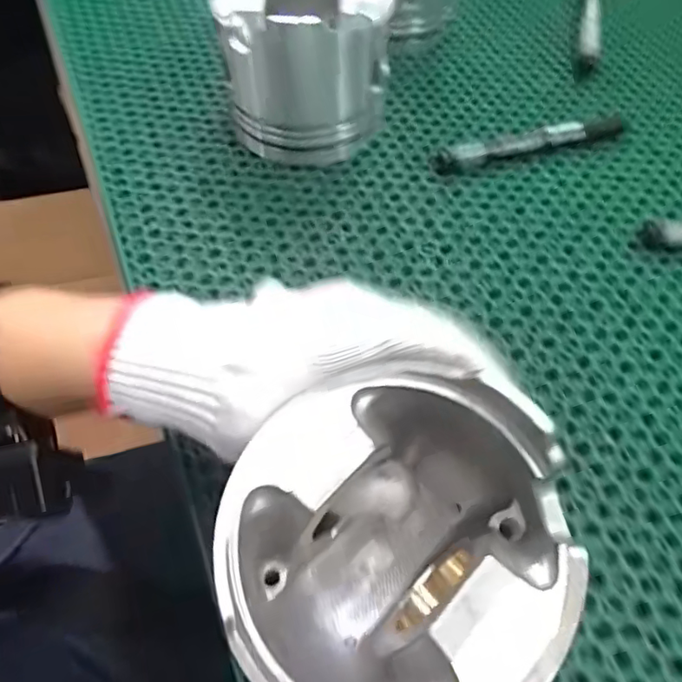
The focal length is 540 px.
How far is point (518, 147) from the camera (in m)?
0.378
